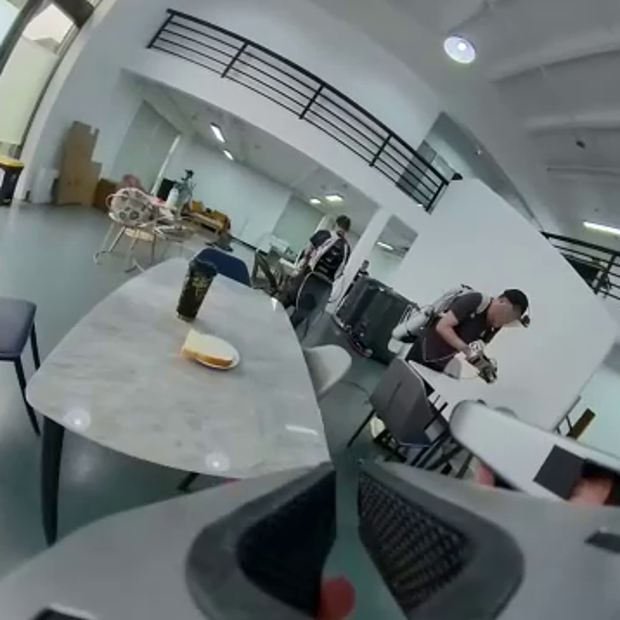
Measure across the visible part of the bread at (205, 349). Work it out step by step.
Real size ≈ 15.9 cm
Edges: (183, 342), (239, 361)
Size in pixels = √((239 − 183)² + (361 − 342)²) = 59 px
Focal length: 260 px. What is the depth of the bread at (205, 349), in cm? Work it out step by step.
Distance from the camera = focal length × real size ÷ size in pixels = 260 × 15.9 ÷ 59 = 70.1 cm
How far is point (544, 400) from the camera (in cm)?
218.5
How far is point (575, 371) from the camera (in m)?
2.015
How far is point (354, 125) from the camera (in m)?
3.816
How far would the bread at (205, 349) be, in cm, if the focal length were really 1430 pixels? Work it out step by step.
Distance from the camera = focal length × real size ÷ size in pixels = 1430 × 15.9 ÷ 59 = 385.4 cm
